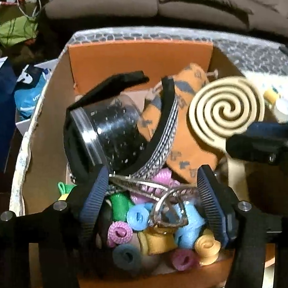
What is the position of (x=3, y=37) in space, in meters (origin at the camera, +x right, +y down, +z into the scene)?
(-0.825, -0.572, 0.765)

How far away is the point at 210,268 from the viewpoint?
0.151m

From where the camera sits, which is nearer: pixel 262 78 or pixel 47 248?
pixel 47 248

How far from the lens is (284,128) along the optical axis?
12.6 cm

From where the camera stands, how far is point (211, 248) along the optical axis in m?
0.152

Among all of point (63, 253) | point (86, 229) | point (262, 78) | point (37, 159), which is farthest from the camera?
point (262, 78)

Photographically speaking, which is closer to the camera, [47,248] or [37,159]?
[47,248]

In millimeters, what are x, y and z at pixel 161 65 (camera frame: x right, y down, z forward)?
(26, -119, 275)

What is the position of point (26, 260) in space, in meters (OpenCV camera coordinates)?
(-0.048, 0.050, 0.058)

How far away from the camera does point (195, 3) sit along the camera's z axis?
0.745 m

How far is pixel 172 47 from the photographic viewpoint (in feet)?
0.837

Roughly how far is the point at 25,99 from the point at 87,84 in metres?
0.505

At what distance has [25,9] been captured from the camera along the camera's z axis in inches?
28.86

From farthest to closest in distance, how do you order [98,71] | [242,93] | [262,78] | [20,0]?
[20,0] > [262,78] > [98,71] > [242,93]

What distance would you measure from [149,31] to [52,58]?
0.819 meters

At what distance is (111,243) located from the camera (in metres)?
0.156

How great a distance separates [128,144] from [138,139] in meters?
0.013

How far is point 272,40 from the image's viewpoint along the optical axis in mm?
940

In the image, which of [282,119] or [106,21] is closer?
[282,119]

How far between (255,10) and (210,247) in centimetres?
130.1

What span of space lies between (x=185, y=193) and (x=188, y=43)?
0.693ft

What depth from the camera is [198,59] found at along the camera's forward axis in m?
0.274

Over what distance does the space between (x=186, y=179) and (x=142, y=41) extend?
0.631ft
